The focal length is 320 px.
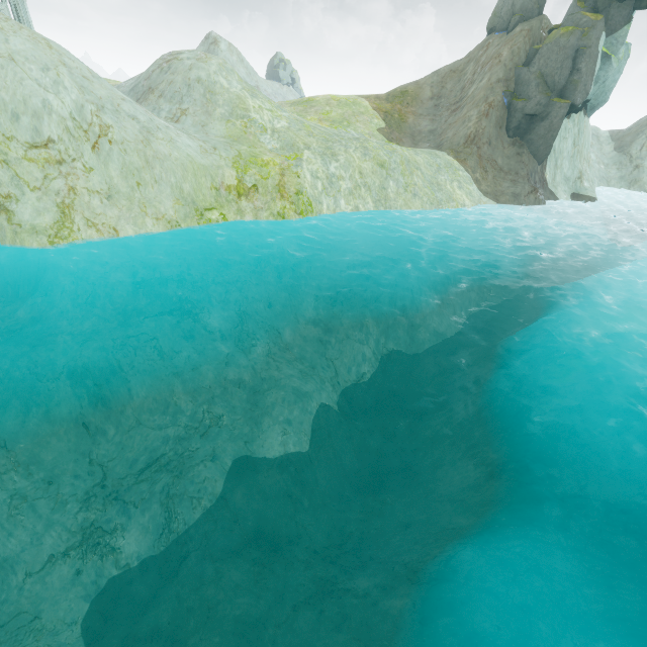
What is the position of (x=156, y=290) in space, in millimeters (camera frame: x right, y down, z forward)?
(-7410, -1455, 14328)

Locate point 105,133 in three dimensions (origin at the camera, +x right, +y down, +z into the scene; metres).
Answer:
(-10.13, -8.81, 15.04)

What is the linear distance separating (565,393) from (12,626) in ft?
61.5

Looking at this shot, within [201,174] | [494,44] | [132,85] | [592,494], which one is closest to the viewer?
[592,494]

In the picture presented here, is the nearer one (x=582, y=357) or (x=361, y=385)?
(x=582, y=357)

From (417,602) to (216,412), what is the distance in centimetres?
927

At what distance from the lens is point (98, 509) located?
35.7ft

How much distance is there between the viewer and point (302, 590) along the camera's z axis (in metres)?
9.97

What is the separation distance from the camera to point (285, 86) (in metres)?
67.4

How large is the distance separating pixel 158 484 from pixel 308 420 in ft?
20.2

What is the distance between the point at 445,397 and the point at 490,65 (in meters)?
34.4

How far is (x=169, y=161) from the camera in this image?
54.1 ft

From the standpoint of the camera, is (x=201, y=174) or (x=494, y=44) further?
(x=494, y=44)

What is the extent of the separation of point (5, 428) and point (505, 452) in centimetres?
1726

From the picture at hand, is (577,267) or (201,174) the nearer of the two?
(201,174)

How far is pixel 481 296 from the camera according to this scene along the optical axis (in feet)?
81.1

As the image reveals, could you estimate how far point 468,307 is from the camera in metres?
24.3

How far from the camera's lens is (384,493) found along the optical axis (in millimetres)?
15469

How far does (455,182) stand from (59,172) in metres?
27.3

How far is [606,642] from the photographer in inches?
232

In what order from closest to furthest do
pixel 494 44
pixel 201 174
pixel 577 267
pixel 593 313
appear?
pixel 593 313, pixel 201 174, pixel 577 267, pixel 494 44

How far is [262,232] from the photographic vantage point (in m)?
18.6

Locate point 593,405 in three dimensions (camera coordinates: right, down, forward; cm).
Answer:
(906, 276, 1084)
